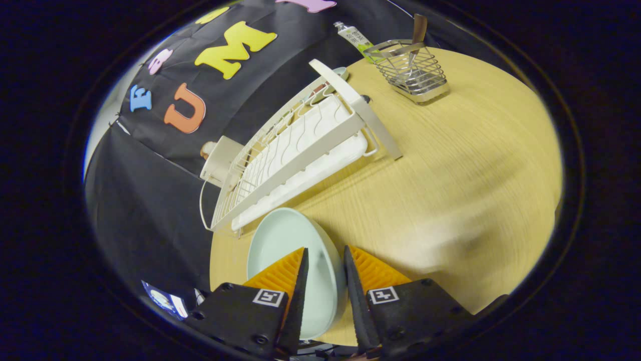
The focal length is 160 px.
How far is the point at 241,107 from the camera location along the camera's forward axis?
62.2cm

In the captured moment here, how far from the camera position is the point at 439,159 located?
131 mm

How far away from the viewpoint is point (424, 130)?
0.16m

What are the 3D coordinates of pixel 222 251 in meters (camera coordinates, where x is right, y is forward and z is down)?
(-0.346, 0.414, 0.259)

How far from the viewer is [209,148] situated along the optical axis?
19.43 inches

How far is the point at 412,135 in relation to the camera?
16.6 cm

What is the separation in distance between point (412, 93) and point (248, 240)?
1.442 feet

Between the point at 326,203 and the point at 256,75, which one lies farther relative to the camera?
the point at 256,75

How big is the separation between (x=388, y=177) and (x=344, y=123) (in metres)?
0.08

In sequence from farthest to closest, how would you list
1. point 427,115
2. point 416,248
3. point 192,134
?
point 192,134
point 427,115
point 416,248

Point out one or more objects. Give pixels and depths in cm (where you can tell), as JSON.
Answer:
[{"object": "pale green plate", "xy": [285, 240]}, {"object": "wire basket", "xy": [413, 72]}, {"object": "spoon", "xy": [418, 29]}, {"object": "wooden table", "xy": [450, 165], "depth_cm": 11.9}, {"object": "green-labelled bottle", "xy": [353, 36]}, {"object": "white dish rack", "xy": [310, 145]}]

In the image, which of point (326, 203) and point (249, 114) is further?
point (249, 114)

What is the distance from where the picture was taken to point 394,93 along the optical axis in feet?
0.74

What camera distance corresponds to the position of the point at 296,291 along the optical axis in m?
0.07

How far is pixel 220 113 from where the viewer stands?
617 millimetres

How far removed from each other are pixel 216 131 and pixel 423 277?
1.00m

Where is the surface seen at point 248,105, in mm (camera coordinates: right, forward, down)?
(-368, 622, -440)

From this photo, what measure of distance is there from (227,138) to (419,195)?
691mm
